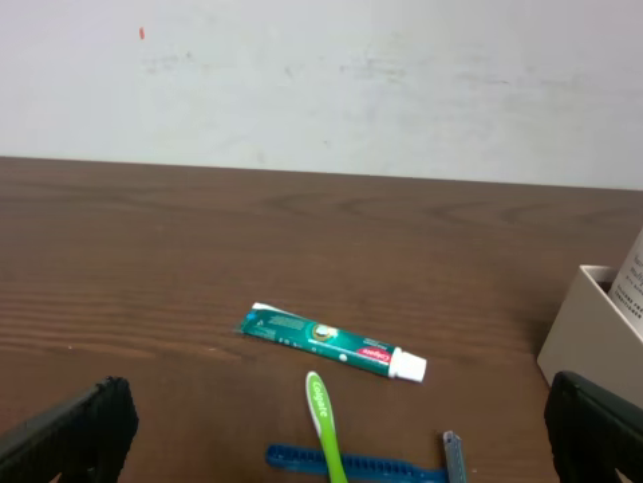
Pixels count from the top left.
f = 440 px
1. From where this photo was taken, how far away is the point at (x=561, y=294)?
409 mm
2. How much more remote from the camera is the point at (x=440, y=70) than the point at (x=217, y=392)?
257 mm
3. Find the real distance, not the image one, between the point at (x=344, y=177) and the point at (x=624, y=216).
377 mm
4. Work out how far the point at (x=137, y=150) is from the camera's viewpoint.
606 mm
